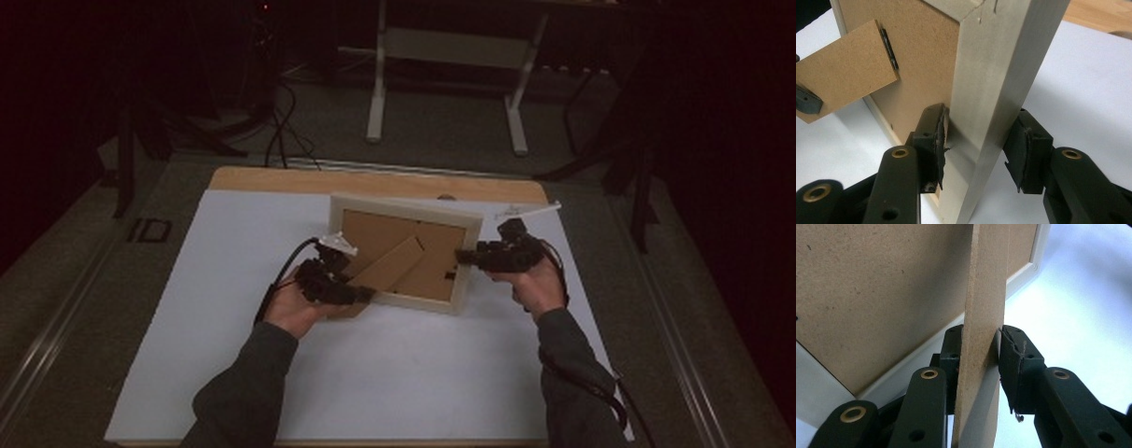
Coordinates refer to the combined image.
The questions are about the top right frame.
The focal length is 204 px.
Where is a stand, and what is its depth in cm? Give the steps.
Location: (844, 65)
Edges: (815, 52), (842, 106)
Apparent size = sqrt((842 - 815)^2 + (106 - 52)^2) = 60 px
True size ≈ 5.3 cm
Depth = focal length * true size / apparent size = 204 * 5.3 / 60 = 18.0 cm
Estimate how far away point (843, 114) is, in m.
0.295
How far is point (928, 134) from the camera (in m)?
0.076
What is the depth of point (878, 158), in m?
0.243
